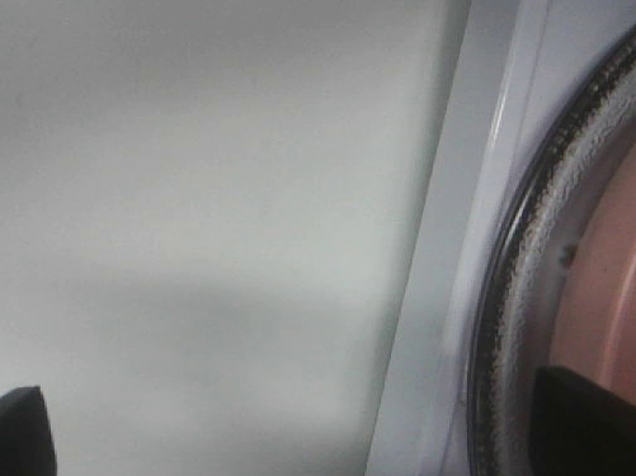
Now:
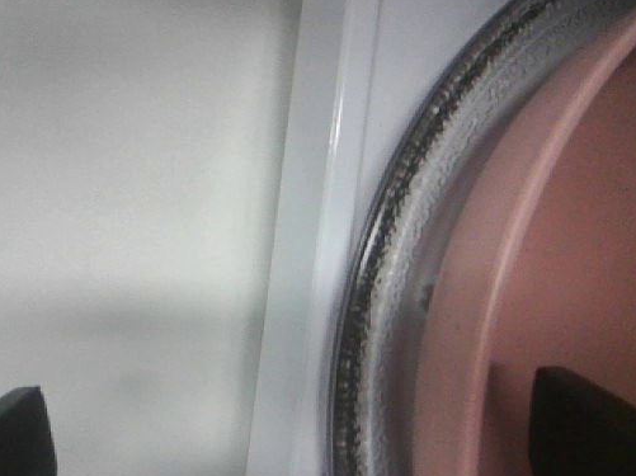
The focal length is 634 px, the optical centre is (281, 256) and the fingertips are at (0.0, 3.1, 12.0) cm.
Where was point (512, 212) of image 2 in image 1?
out of view
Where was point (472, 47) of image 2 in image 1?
[635, 33]
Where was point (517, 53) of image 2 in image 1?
out of view
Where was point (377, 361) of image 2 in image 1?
[517, 316]
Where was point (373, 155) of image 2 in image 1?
[533, 125]
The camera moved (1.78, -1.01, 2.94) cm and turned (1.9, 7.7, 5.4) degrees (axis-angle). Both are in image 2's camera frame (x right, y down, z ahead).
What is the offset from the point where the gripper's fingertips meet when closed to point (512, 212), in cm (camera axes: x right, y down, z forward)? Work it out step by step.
Same point in image 1: out of view, so can't triangulate
Estimated depth ≈ 10.7 cm
Right of the camera = (x - centre x) * depth / focal length = (512 - 281) * 10.7 / 634 = 3.9 cm
Down from the camera = (y - centre y) * depth / focal length = (212 - 256) * 10.7 / 634 = -0.7 cm
Offset = (right, down, depth) - fingertips = (3.9, -0.7, 10.7) - (0.0, 3.1, 12.0) = (3.9, -3.8, -1.3) cm
Would closing now pinch that exact spot? no
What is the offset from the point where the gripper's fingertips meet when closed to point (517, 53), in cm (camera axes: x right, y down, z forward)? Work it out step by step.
Same point in image 1: out of view, so can't triangulate
Estimated depth ≈ 14.2 cm
Right of the camera = (x - centre x) * depth / focal length = (517 - 281) * 14.2 / 634 = 5.3 cm
Down from the camera = (y - centre y) * depth / focal length = (53 - 256) * 14.2 / 634 = -4.5 cm
Offset = (right, down, depth) - fingertips = (5.3, -4.5, 14.2) - (0.0, 3.1, 12.0) = (5.3, -7.6, 2.2) cm
Would closing now pinch that exact spot? no
